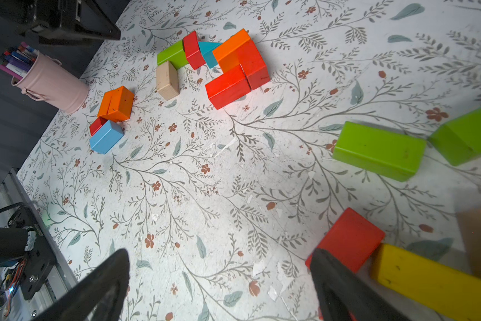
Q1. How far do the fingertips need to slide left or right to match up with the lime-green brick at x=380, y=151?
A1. Probably 13.7 cm right.

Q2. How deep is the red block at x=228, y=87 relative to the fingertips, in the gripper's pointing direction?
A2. Approximately 21.5 cm.

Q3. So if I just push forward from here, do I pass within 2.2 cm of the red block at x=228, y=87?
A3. No.

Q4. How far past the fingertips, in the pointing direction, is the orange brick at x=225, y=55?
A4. The orange brick at x=225, y=55: 26.5 cm.

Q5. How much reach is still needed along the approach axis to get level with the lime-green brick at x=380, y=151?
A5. About 8.6 cm along the axis.

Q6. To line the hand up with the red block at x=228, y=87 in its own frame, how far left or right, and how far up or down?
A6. Shift 0.6 cm right and 4.7 cm up.

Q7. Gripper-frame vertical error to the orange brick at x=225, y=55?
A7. The gripper should go 8.5 cm up.

